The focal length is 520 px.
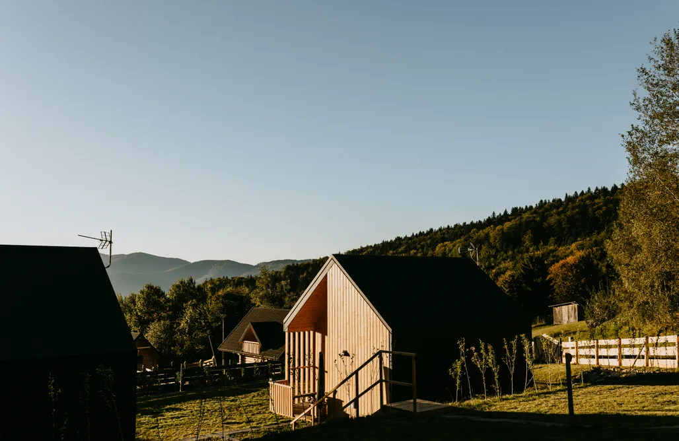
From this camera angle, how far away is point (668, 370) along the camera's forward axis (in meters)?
19.2

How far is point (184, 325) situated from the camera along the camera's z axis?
5944 centimetres

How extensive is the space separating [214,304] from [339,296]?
59946 millimetres

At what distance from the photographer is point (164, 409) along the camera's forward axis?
24203 millimetres

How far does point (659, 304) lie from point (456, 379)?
1503 cm

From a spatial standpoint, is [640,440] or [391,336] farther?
[391,336]

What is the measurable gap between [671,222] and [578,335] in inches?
465

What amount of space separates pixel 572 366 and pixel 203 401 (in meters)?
17.2

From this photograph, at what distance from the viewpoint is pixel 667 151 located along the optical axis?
25047 millimetres

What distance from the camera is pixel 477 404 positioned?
14430 mm

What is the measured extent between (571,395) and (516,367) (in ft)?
35.6

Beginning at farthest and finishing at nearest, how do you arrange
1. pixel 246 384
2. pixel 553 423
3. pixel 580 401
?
pixel 246 384 → pixel 580 401 → pixel 553 423

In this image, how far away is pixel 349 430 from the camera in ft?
34.1

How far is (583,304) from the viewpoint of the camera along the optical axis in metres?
52.5

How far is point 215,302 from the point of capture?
261 feet

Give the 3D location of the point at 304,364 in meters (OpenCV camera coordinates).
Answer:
(-1.44, 5.87, 21.31)

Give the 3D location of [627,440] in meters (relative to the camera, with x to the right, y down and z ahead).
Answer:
(4.56, 3.49, 8.32)

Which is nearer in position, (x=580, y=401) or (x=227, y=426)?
(x=580, y=401)

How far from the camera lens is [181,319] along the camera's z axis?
66.4 metres

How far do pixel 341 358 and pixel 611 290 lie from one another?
26.4 meters

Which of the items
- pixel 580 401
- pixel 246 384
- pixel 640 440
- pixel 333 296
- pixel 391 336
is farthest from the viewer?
pixel 246 384

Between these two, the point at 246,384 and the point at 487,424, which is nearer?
the point at 487,424

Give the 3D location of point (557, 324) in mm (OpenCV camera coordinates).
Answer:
(21859, 10417, 52500)
